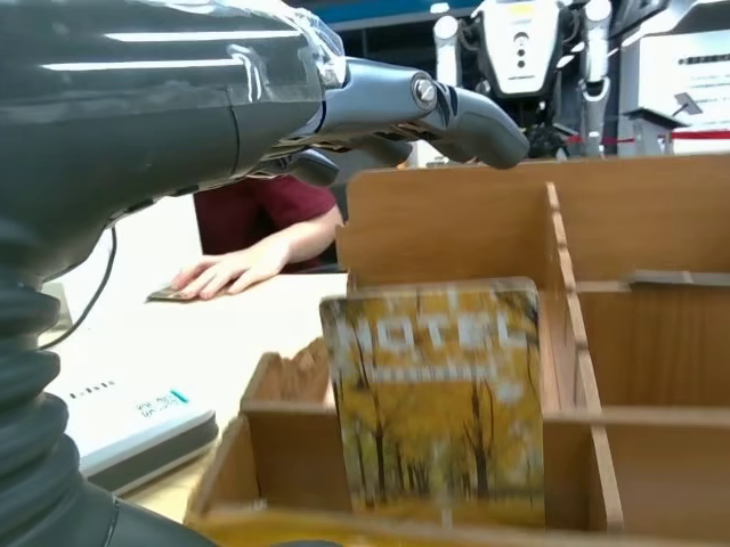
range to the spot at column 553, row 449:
122 millimetres
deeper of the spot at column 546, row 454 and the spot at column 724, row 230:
The spot at column 724, row 230
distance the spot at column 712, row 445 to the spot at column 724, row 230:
132 millimetres
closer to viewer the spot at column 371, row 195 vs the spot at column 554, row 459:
The spot at column 554, row 459
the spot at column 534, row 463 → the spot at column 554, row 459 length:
5 millimetres
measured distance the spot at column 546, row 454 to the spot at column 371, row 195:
146 millimetres
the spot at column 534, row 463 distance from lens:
124 millimetres
